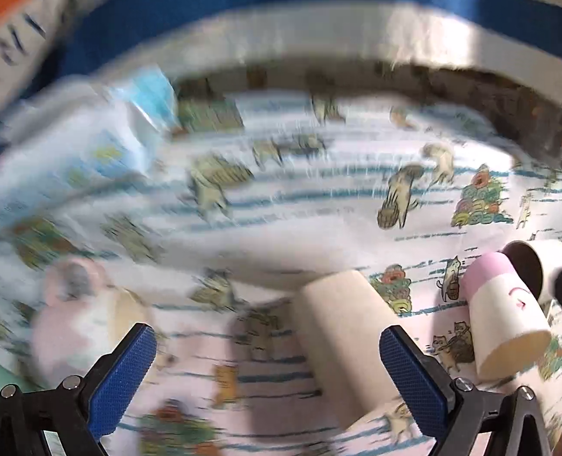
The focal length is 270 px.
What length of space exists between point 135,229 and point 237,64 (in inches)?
7.92

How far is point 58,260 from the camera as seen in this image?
0.157m

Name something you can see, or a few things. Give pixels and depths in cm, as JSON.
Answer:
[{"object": "pale pink mug", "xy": [81, 323], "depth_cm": 14.0}, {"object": "beige handleless cup", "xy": [347, 341], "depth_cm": 14.9}]

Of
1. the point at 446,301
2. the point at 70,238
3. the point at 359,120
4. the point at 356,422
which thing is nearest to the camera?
the point at 356,422

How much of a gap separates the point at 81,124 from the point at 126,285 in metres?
0.136

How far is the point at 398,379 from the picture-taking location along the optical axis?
8.4 centimetres

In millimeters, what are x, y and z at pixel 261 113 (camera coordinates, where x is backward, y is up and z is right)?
(-221, 102, -16)

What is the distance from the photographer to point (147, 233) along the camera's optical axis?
16.5 cm

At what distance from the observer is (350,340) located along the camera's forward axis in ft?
0.487

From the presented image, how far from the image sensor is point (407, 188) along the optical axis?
0.587 ft

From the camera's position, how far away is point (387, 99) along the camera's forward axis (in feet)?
0.805

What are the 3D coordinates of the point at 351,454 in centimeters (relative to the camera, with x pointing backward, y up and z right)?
(-13.5, -16.1, 5.5)

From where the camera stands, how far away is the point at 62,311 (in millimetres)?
147

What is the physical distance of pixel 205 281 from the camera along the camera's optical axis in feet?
0.667

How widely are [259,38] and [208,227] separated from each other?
0.499 feet

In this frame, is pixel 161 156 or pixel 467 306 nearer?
pixel 161 156

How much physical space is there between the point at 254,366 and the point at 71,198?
7.57 inches

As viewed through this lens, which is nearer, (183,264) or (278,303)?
(183,264)
